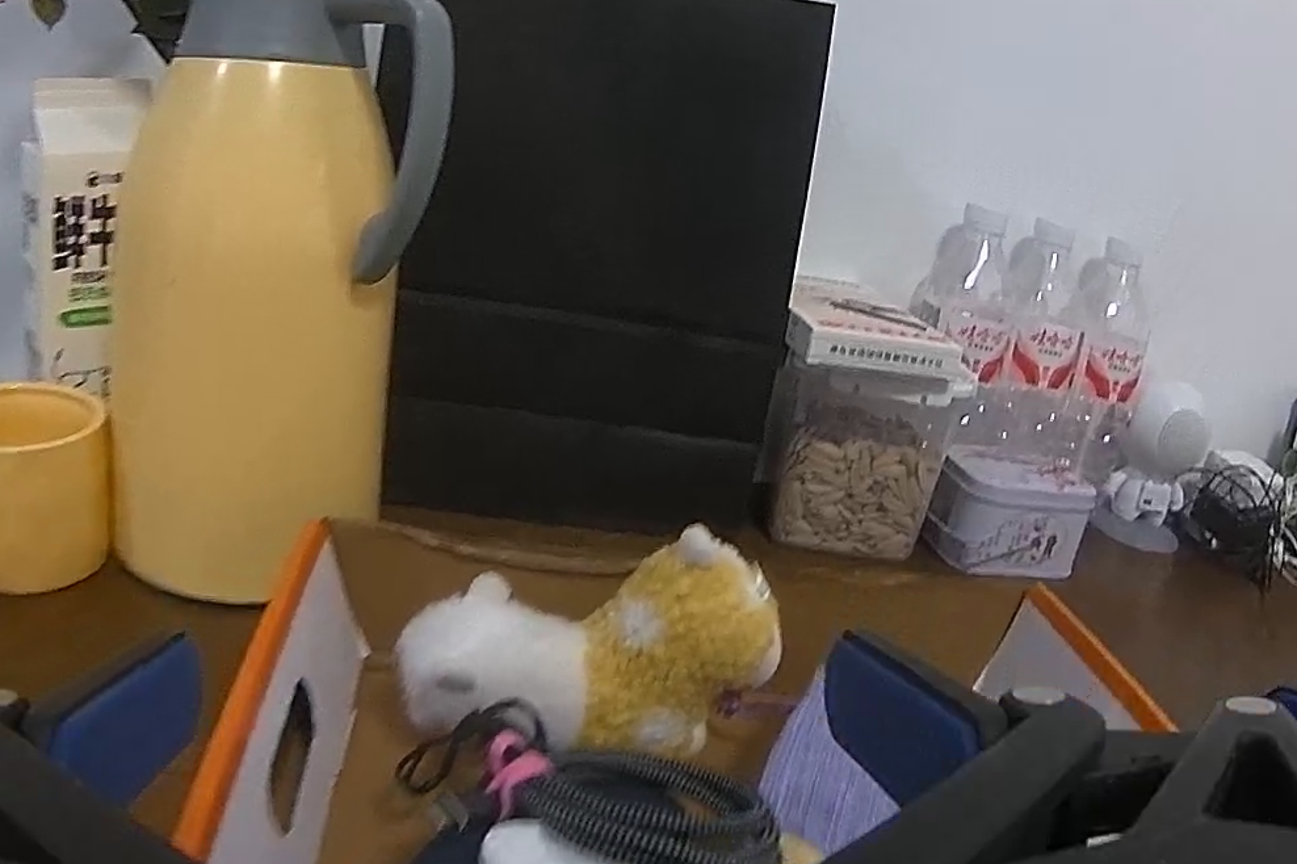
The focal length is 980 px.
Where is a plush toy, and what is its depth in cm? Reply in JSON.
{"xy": [634, 678], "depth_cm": 33.2}
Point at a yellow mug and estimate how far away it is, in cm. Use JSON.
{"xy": [13, 482], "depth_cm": 40.4}
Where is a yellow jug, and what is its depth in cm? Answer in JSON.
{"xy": [269, 221], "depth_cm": 40.0}
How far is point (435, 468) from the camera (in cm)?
58.4
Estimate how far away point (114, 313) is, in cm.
42.8
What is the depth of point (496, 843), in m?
0.243
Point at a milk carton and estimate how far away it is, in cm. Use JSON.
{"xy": [87, 121], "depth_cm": 48.0}
